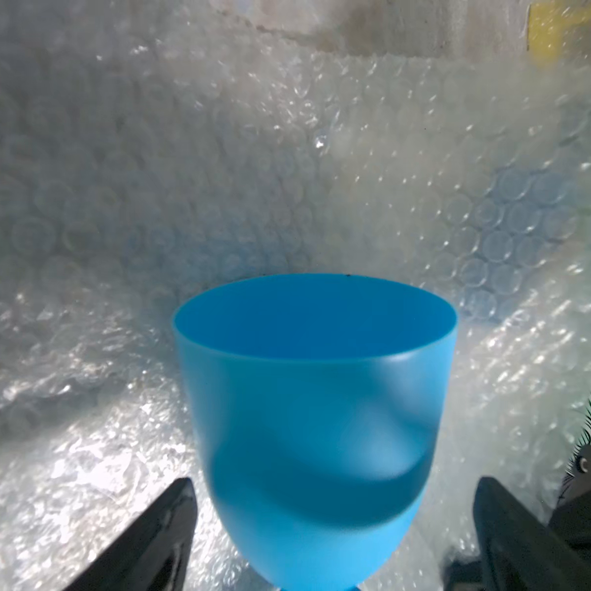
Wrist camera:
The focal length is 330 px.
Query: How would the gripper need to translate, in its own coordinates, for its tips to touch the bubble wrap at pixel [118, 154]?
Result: 6.4 cm left, 8.0 cm up and 4.4 cm forward.
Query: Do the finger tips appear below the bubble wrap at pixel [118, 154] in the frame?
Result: Yes.
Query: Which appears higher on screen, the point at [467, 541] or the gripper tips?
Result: The gripper tips.
